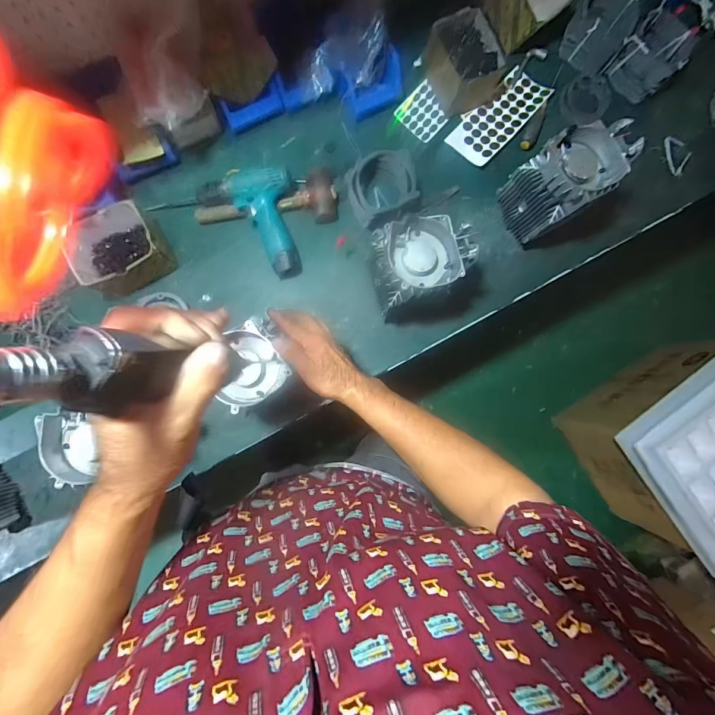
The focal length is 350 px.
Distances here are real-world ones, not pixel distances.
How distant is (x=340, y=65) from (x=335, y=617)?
2.806ft

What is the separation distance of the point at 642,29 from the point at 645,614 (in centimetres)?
106.6

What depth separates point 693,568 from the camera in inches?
54.50

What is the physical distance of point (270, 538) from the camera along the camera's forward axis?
1.014 ft

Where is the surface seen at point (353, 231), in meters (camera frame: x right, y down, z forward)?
(-0.008, -0.261, 0.737)

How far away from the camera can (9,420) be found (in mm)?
676

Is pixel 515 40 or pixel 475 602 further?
pixel 515 40

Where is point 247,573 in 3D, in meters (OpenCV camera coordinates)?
(-0.084, 0.165, 0.270)

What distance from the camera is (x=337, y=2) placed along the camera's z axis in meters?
0.638

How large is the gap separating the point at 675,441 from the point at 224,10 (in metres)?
1.376

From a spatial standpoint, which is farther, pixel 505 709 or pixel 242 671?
pixel 242 671

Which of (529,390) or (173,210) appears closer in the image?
(173,210)

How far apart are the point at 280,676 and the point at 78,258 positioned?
762 millimetres

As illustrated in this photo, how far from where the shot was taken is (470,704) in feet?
0.500

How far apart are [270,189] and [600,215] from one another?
0.682 metres

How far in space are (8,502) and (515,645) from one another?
856mm

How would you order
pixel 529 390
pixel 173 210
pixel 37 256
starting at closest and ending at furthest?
pixel 37 256 < pixel 173 210 < pixel 529 390

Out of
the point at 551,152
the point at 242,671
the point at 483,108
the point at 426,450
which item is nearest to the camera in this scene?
the point at 242,671

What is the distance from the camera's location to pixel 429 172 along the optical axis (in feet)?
2.495

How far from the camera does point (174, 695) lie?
182mm

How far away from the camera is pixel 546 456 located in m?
1.507

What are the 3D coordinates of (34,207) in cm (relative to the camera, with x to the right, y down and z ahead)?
(-18.8, -8.7, 20.7)

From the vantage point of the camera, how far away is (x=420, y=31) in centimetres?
77.3
